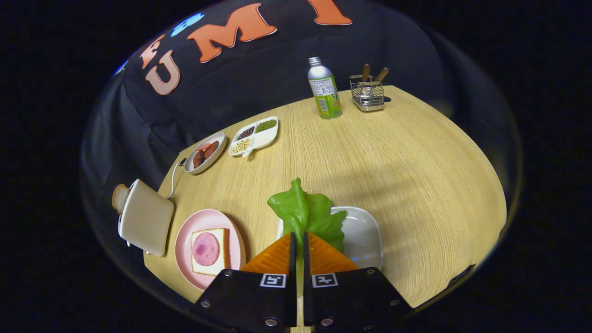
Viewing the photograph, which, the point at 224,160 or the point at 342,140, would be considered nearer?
the point at 342,140

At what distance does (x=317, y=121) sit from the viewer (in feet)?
1.26

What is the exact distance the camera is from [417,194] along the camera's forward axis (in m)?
0.18

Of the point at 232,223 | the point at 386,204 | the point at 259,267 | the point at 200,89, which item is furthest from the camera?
the point at 200,89

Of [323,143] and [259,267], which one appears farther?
[323,143]

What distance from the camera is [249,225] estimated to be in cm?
23.9

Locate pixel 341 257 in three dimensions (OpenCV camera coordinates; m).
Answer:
(0.030, 0.072, 0.093)

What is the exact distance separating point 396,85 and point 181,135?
52.22 inches

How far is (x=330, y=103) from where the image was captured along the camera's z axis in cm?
33.1

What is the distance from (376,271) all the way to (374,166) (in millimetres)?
210

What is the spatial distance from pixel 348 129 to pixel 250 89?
50.8cm

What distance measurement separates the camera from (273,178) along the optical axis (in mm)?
296

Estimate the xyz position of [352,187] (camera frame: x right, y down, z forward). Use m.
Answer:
(0.081, 0.027, 0.228)

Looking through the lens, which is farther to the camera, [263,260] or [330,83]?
[330,83]

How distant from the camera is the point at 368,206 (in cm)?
19.8

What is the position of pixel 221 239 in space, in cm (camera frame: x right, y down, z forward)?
(-13.0, 12.7, 20.2)

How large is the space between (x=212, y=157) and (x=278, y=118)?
0.26m

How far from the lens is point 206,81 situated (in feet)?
1.58

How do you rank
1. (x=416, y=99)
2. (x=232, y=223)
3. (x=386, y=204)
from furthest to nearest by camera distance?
(x=416, y=99) → (x=232, y=223) → (x=386, y=204)

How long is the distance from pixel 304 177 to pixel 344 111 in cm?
25.8

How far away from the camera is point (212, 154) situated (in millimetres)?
438

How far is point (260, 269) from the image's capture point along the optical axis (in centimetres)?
7.7

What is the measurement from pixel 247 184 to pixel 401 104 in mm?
490
